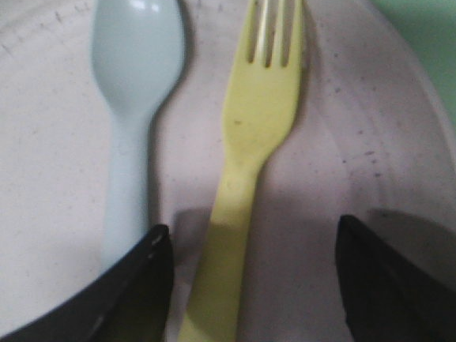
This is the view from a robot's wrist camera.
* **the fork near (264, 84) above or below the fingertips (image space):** above
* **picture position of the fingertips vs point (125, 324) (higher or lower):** higher
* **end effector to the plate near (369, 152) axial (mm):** 24
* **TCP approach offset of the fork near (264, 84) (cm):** 3.0
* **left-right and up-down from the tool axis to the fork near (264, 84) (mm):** right: 1, up: 44
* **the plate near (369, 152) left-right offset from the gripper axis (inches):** right: 1.4
